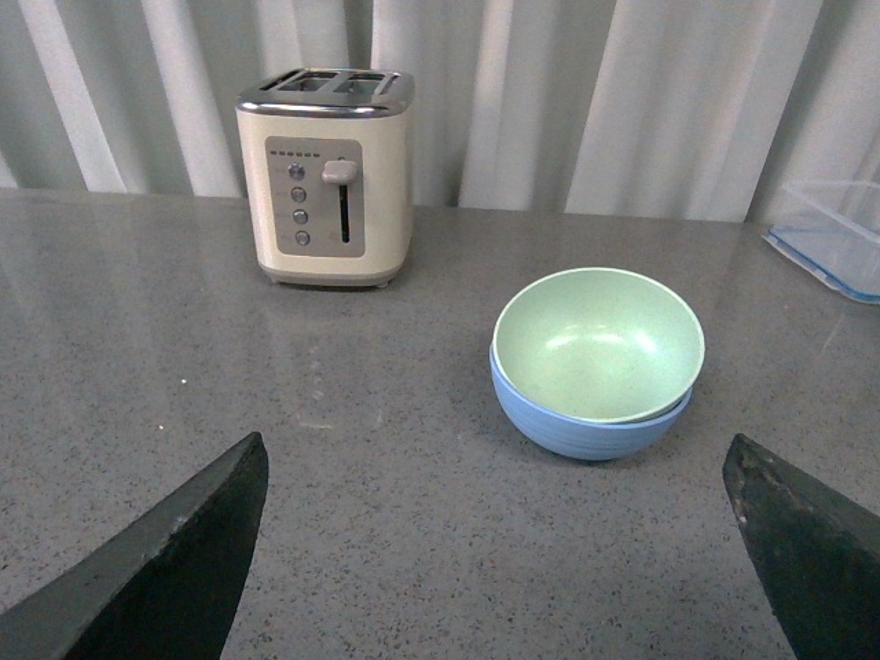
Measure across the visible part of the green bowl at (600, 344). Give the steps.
Real span ≈ 13.1 cm
Edge pixels: (497, 324), (702, 365)
Span in pixels = √((702 − 497)² + (365 − 324)²) = 209 px
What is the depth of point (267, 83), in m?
0.521
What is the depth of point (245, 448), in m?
0.091
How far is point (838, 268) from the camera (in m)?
0.622
